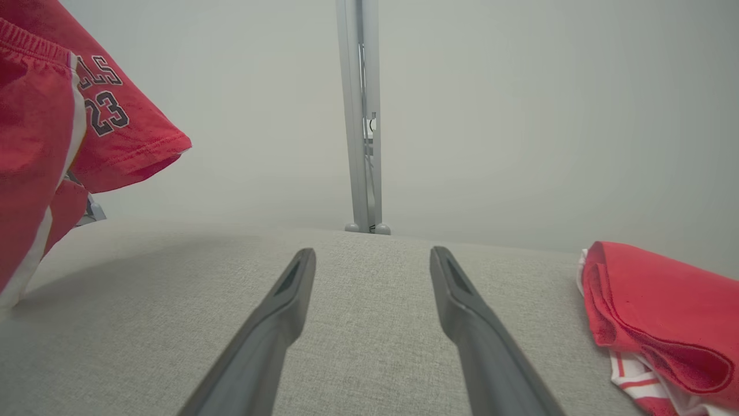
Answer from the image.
The spot at pixel [146, 267] is at a depth of 337 millimetres.
The z-distance from the camera to the spot at pixel [183, 363] is 211 millimetres.
The camera is separated from the spot at pixel [189, 187] by 809 millimetres.
